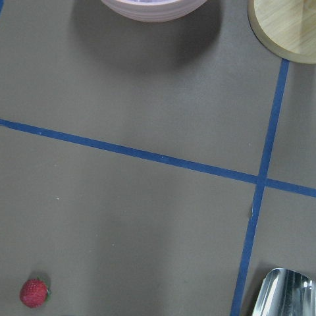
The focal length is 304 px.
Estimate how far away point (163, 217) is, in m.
0.374
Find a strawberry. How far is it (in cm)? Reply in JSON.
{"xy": [35, 292], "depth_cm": 35.2}
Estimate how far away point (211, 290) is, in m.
0.358
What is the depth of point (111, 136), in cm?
39.3
